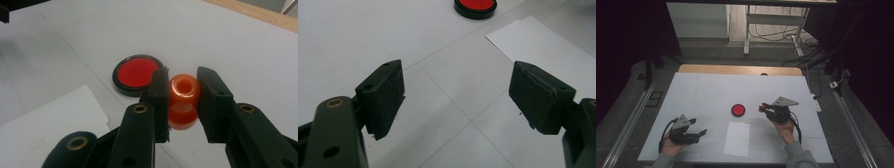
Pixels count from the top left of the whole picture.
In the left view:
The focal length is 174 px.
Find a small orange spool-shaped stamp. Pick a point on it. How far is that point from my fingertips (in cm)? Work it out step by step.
Where the fingertips would meet: pixel (181, 81), depth ~ 11.2 cm
Small orange spool-shaped stamp: pixel (182, 100), depth ~ 8.8 cm
Forward = object depth - fingertip depth = 8.8 - 11.2 = -2.4 cm
Right of the fingertips ~ -0.1 cm
Down from the fingertips ~ 0.8 cm
Distance = sqrt(forward**2 + right**2 + down**2) = sqrt((-2.4)**2 + (-0.1)**2 + 0.8**2) = 2.5 cm
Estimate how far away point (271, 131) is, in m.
0.06
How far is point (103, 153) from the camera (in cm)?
6.2
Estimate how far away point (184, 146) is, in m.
0.17
